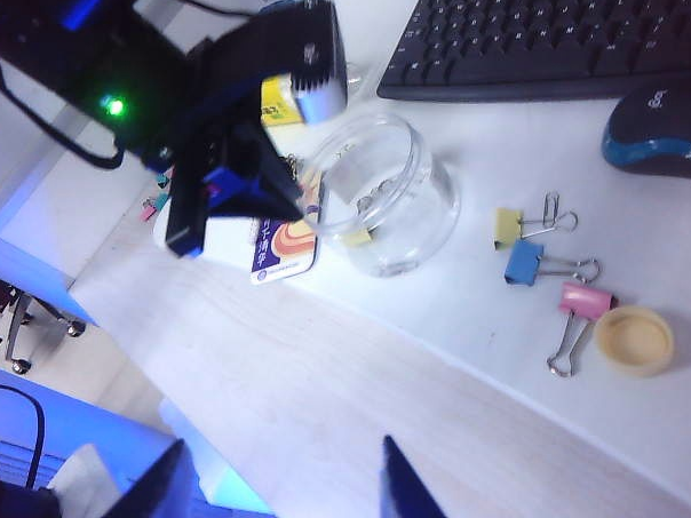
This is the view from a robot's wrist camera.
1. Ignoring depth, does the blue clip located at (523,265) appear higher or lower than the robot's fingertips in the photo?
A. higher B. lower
A.
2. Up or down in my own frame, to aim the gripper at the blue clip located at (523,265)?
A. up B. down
B.
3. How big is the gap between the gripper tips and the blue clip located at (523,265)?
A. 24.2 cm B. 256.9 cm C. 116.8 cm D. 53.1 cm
A.
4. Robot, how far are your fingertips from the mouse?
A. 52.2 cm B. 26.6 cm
B.
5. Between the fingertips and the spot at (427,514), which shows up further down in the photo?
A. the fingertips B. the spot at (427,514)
B.
